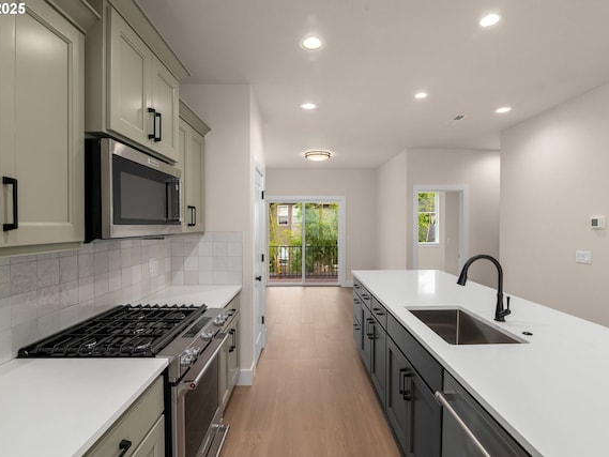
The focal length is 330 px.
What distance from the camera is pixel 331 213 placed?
7.58 metres

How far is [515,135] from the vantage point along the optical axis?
166 inches

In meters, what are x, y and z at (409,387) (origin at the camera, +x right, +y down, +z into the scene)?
(0.55, 0.84, 1.71)

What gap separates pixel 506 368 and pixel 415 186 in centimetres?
474

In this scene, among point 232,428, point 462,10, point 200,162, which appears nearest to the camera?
point 462,10

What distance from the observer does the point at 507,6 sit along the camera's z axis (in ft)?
6.22

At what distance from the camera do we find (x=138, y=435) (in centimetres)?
113

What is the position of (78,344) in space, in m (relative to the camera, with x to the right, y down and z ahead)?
(-0.95, 0.49, 1.44)

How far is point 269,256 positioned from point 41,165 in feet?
21.6

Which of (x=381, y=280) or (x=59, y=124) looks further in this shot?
(x=381, y=280)

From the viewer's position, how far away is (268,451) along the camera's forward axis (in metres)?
2.09

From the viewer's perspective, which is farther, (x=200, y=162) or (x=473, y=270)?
(x=473, y=270)

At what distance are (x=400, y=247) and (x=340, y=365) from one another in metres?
3.02

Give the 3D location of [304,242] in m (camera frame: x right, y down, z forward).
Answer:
(0.01, 0.32, 7.50)

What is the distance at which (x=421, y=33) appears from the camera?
2178 millimetres

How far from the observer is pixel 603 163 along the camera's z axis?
3.01m

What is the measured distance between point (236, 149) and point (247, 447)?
2282mm

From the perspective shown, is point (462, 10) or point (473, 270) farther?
point (473, 270)

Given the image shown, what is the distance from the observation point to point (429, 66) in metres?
2.64

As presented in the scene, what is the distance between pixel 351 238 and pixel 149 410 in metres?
6.59

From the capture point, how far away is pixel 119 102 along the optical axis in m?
1.42

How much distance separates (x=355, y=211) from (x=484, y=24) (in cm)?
559

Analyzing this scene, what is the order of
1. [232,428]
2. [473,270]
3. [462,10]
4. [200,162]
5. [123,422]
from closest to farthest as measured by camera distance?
[123,422] → [462,10] → [232,428] → [200,162] → [473,270]
